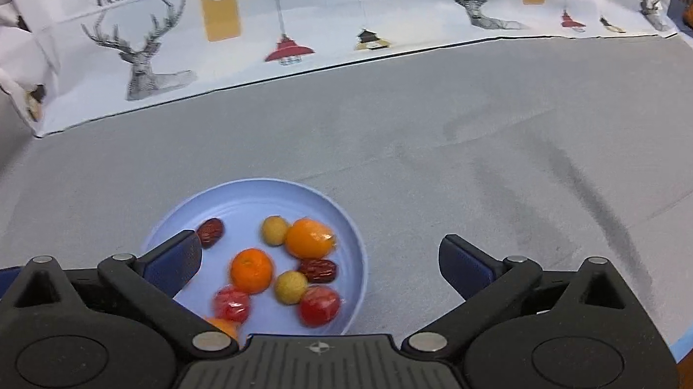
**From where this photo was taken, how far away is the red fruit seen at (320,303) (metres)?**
0.26 m

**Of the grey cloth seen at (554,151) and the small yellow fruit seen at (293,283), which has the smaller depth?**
the small yellow fruit

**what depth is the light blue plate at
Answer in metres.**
0.36 m

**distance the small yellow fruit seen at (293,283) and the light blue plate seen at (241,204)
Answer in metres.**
0.11 m

